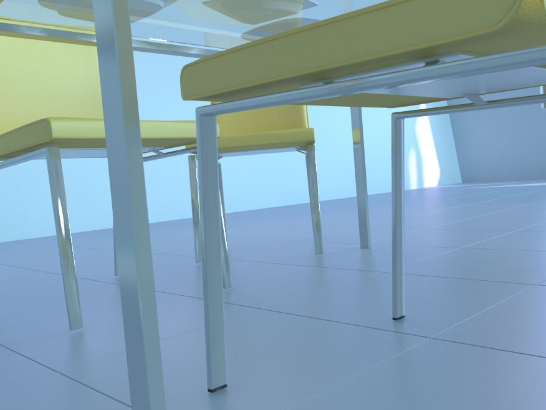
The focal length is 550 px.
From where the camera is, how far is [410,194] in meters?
4.69

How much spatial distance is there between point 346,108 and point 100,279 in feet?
12.6

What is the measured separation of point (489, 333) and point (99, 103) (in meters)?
1.10

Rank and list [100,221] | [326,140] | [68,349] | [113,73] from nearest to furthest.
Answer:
[113,73] → [68,349] → [100,221] → [326,140]

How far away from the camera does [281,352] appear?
77cm

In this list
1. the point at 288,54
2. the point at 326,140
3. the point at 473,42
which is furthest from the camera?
the point at 326,140

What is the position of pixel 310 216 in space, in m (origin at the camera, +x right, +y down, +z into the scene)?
(0.21, 0.06, 3.19)

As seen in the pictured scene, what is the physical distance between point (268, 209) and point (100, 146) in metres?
2.97

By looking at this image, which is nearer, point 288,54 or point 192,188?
point 288,54

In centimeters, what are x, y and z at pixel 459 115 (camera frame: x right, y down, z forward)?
(211, -101, 624)

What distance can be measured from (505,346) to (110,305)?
80 cm

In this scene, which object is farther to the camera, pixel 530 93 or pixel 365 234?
pixel 530 93

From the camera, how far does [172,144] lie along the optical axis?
126cm

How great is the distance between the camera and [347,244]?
1833 mm

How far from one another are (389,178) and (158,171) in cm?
254

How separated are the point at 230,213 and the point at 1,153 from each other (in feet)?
9.78

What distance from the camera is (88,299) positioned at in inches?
50.0

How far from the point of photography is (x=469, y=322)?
0.84 meters

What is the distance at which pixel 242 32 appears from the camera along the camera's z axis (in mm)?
1260

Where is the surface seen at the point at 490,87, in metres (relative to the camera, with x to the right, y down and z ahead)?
(0.25, -0.14, 0.64)

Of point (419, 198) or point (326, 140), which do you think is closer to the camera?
point (419, 198)

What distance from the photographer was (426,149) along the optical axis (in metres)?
5.87

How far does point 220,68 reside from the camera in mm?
571
